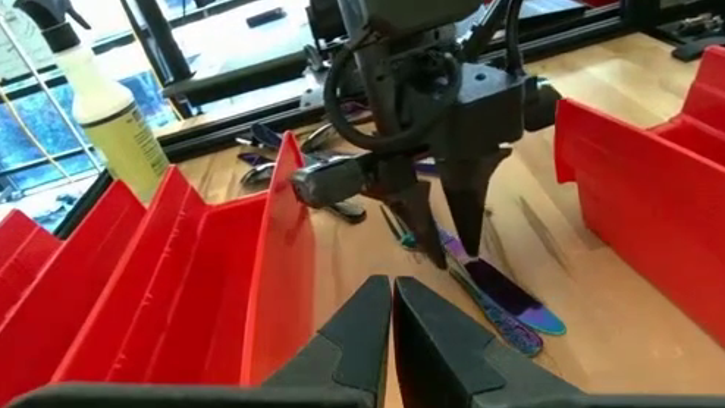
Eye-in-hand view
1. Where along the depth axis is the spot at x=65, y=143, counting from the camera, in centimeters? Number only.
330.2
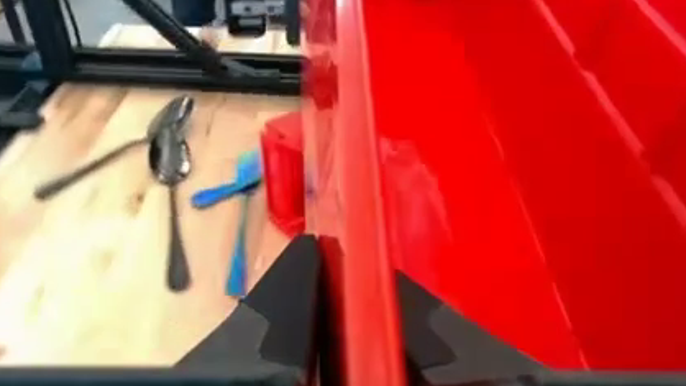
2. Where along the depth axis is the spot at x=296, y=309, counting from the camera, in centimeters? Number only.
7.3
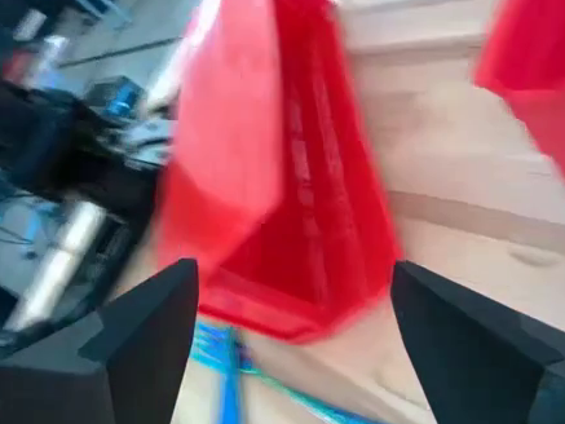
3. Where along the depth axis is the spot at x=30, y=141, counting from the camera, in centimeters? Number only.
32.2
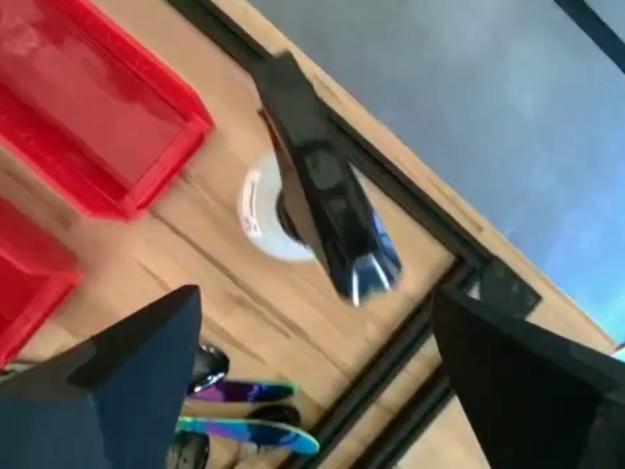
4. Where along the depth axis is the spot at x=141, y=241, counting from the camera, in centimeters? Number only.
35.1
